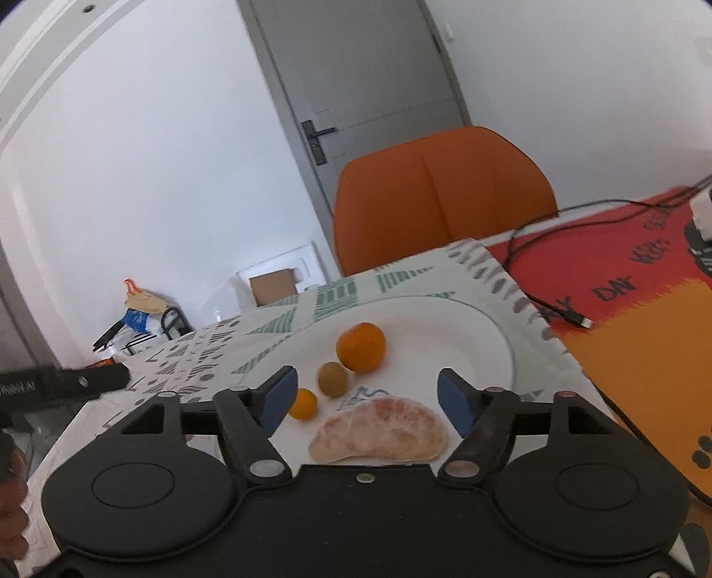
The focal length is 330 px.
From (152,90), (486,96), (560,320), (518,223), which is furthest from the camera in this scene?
(152,90)

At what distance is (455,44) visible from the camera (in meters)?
1.16

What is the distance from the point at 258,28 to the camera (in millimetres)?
1186

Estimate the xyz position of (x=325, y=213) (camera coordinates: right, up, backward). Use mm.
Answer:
(-202, 409, -1609)

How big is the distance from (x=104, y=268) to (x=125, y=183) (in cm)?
58.9

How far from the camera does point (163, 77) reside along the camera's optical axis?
4.072 feet

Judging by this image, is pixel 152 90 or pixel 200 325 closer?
pixel 152 90

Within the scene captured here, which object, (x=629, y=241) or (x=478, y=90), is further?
(x=478, y=90)

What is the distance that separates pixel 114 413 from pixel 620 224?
0.74m

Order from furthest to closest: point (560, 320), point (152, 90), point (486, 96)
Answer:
1. point (152, 90)
2. point (486, 96)
3. point (560, 320)

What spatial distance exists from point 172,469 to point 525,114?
125.7cm

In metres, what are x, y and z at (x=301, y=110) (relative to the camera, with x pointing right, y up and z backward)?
(-0.312, 0.888, -1.396)

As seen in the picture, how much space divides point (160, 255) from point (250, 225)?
607 mm

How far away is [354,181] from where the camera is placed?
0.67 meters

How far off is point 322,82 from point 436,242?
3.831ft

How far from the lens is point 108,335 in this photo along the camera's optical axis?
1648 millimetres

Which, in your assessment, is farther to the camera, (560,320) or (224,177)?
(224,177)

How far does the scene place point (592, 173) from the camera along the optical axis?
721 mm

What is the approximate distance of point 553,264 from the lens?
0.33m

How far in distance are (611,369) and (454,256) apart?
26.7 cm

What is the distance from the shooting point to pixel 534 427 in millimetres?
80

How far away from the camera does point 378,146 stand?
1.49 m

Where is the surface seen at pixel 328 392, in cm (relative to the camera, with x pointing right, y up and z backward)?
(-2.9, -7.3, -24.4)
